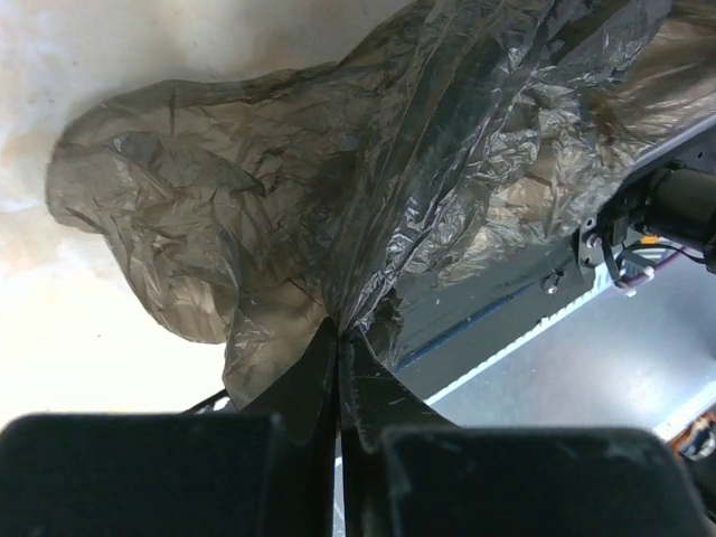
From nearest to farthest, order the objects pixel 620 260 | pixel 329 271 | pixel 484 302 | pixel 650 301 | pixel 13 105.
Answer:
pixel 329 271 → pixel 13 105 → pixel 484 302 → pixel 620 260 → pixel 650 301

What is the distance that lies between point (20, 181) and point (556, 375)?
49.4cm

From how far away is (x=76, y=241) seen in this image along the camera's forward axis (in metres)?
0.223

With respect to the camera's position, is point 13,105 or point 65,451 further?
point 13,105

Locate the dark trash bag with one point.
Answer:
(305, 201)

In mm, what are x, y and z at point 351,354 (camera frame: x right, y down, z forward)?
(-2, 20, 114)

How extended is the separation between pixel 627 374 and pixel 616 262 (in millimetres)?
228

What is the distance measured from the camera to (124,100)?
0.203 metres

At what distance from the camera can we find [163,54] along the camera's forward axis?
207 mm

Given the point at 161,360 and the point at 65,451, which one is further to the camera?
the point at 161,360

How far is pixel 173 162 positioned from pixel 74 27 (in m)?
0.066

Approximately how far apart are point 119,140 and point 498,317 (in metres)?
0.320

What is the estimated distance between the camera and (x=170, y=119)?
0.662 ft

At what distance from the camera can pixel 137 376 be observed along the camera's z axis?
27.1 cm

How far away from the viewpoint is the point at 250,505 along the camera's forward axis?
3.0cm

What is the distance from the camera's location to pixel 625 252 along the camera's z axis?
45.3cm

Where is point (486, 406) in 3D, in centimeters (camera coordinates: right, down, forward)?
(12.3, 13.3, 47.0)

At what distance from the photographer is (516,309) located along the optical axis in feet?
1.377
